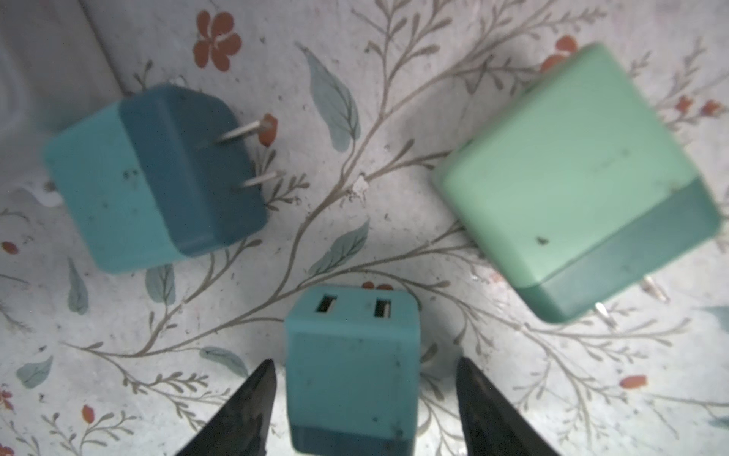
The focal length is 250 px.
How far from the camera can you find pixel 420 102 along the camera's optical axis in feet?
0.25

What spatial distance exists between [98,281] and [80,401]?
71 millimetres

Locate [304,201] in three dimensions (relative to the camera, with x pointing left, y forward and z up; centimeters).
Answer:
(2.1, 8.9, 0.8)

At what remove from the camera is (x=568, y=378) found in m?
0.09

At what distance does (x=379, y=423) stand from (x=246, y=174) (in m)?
0.08

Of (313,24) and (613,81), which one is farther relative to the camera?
(313,24)

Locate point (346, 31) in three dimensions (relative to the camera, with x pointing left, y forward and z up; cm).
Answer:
(0.5, 7.5, 5.4)

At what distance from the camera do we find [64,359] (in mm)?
124

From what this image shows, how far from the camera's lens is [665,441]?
93 mm

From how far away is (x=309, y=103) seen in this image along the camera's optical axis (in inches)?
3.20

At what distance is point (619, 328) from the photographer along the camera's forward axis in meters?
0.09

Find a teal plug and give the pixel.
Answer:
(351, 368)

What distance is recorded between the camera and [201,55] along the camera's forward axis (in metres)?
0.08

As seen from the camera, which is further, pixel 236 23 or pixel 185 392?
pixel 185 392

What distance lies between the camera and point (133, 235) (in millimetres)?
69

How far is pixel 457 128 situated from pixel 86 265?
15.6 centimetres

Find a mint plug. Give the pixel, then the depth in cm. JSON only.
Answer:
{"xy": [571, 178], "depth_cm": 5.3}

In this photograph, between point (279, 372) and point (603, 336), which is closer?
point (603, 336)

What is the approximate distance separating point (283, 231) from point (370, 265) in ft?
0.11
